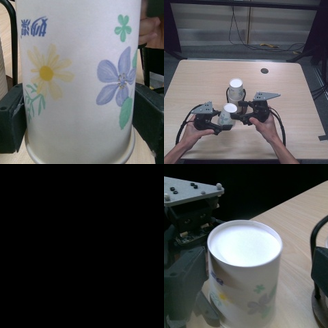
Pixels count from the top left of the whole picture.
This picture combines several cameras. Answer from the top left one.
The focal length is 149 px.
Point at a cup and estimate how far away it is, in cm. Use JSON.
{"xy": [78, 82], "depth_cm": 4.9}
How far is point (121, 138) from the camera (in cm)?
6.0
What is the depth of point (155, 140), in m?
0.06
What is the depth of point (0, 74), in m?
0.16
